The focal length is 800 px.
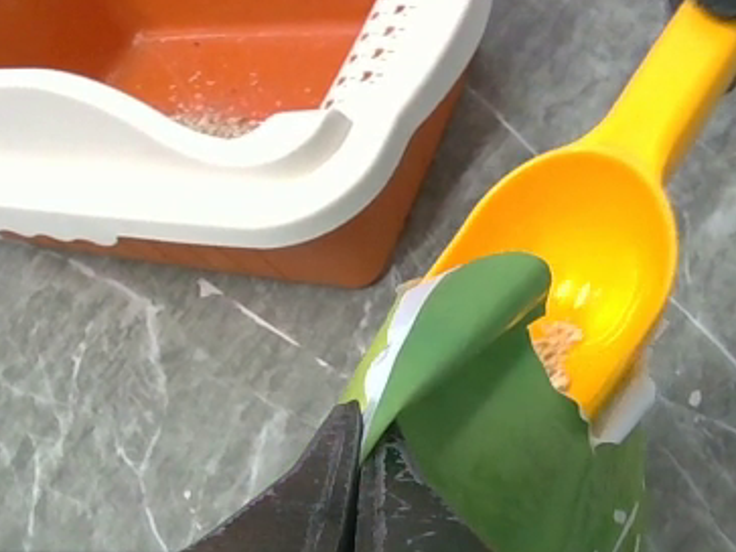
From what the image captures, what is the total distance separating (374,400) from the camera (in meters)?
0.130

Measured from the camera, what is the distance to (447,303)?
14.2cm

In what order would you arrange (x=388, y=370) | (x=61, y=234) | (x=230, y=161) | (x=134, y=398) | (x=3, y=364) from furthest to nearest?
(x=3, y=364) > (x=134, y=398) > (x=61, y=234) > (x=230, y=161) > (x=388, y=370)

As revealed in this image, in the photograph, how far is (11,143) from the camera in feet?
1.388

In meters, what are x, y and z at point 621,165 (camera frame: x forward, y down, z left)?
(0.211, -0.029, -0.067)

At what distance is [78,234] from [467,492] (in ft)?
1.086

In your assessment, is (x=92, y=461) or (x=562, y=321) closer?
(x=562, y=321)

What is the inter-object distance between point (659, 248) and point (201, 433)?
30.6 centimetres

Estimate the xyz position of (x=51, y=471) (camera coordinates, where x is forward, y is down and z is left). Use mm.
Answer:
(466, 115, 186)

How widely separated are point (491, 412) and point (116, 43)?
1.998ft

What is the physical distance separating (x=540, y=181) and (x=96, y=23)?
0.542 meters

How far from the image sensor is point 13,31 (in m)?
0.601

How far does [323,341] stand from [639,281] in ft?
0.854

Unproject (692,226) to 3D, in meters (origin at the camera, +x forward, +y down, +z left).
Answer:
(0.411, -0.026, -0.170)

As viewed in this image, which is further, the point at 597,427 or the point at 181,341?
the point at 181,341

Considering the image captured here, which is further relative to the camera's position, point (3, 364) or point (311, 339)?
point (3, 364)

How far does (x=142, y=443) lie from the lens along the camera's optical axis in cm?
45.4

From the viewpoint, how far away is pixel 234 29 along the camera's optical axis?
63.9cm

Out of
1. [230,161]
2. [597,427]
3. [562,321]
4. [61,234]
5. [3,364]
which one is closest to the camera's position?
[597,427]

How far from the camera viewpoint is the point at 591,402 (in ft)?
0.625

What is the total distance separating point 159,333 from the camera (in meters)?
0.498

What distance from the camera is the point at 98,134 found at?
0.387 meters

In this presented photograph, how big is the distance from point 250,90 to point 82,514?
0.318 metres
